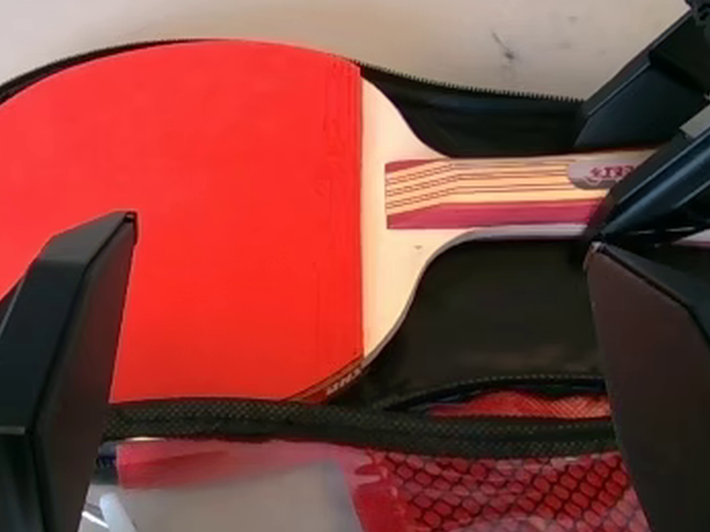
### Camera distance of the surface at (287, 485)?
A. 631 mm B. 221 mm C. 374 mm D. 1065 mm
B

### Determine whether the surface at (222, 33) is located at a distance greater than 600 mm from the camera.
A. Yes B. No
B

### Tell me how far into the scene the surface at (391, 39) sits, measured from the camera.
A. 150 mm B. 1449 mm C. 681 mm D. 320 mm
D

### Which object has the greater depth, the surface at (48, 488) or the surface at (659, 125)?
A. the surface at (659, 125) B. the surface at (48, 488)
A

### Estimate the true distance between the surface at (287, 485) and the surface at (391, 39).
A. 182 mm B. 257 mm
A

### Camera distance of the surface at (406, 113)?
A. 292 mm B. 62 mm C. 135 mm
A

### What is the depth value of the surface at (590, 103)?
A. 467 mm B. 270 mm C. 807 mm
B

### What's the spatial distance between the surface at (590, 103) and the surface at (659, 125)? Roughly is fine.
23 mm

